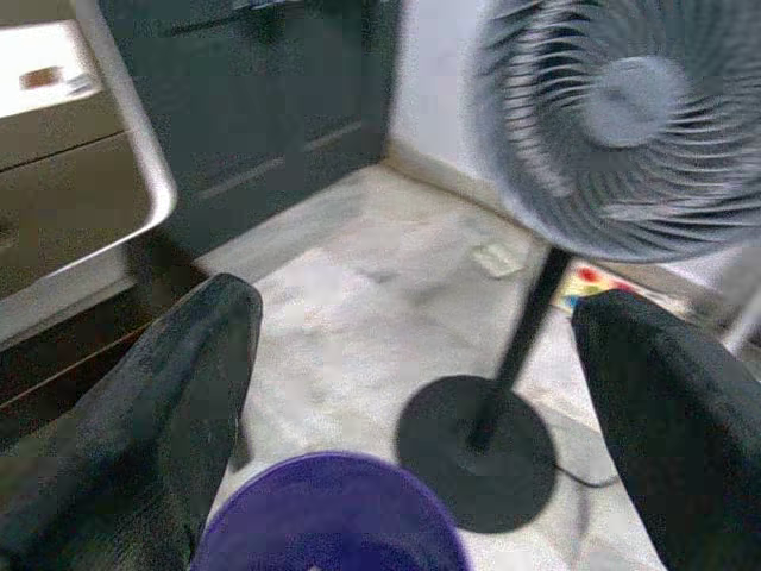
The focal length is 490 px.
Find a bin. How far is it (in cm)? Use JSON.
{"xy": [334, 519], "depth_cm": 59.9}
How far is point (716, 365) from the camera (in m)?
0.07
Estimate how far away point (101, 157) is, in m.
0.39
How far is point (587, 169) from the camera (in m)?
0.39
